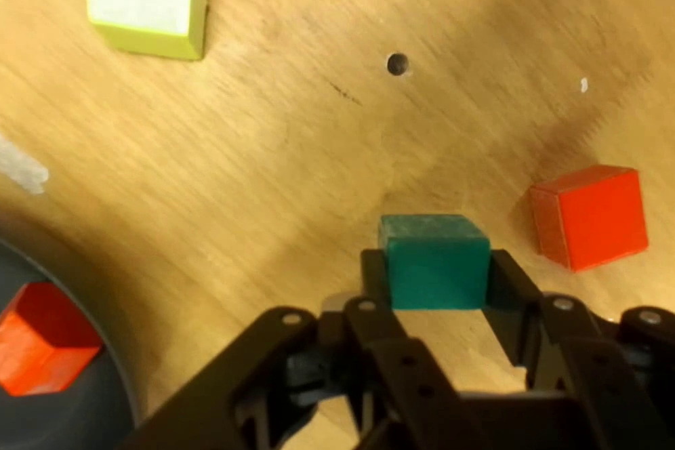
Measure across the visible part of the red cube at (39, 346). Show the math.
Real span ≈ 3.9 cm
Edge pixels: (1, 313), (76, 378)
Span in pixels = √((76 − 1)² + (378 − 313)²) = 99 px
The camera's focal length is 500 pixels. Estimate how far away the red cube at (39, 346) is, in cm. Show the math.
Depth = focal length × real span / span in pixels = 500 × 3.9 / 99 = 19.7 cm
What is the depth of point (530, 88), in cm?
22.4
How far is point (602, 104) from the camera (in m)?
0.23
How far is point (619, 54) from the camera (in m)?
0.23
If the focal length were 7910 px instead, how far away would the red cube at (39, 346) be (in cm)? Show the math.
Depth = focal length × real span / span in pixels = 7910 × 3.9 / 99 = 311.6 cm
